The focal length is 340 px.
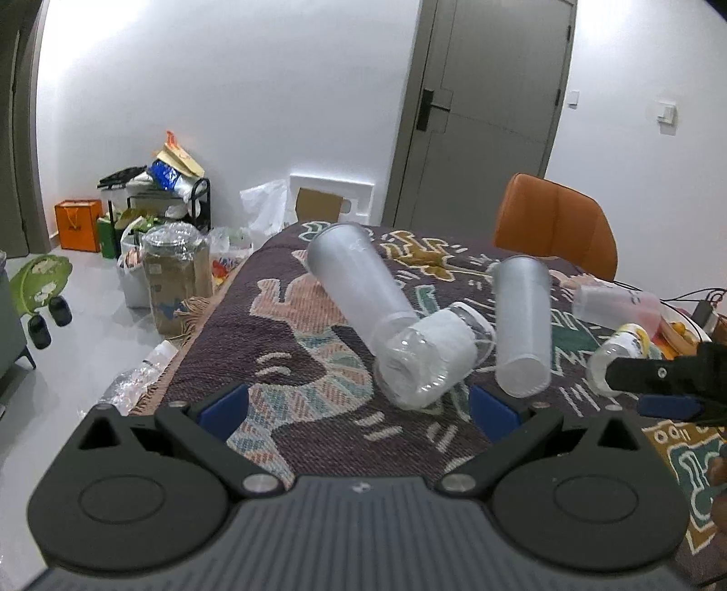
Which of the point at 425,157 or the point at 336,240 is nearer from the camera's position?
the point at 336,240

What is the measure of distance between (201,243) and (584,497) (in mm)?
1382

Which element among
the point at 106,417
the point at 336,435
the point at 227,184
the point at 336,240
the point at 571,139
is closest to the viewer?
the point at 106,417

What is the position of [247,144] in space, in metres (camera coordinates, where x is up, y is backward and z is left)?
(0.854, -1.600, 0.598)

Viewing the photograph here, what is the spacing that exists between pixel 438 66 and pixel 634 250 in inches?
49.69

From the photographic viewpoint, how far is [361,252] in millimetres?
358

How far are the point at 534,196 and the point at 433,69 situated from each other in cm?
104.6

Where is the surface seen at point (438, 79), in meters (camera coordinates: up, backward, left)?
(1.144, -1.415, -0.401)

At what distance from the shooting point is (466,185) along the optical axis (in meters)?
1.72

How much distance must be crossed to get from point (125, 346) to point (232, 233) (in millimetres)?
784

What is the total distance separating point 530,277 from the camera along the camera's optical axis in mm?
376

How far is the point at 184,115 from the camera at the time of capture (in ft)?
4.86

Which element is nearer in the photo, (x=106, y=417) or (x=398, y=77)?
(x=106, y=417)

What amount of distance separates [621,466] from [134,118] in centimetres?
226.9

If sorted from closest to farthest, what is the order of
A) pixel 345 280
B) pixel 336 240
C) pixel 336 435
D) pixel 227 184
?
pixel 336 435
pixel 345 280
pixel 336 240
pixel 227 184

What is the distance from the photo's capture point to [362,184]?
1.71 metres

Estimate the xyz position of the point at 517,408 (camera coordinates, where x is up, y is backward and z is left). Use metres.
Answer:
(-0.034, -0.098, -0.052)

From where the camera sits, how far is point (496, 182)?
5.602 feet

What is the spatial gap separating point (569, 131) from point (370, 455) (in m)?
1.91

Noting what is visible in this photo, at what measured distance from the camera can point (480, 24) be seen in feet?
4.00

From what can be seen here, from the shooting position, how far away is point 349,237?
371mm

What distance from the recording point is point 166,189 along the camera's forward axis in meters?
1.47

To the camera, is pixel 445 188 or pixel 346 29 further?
pixel 445 188
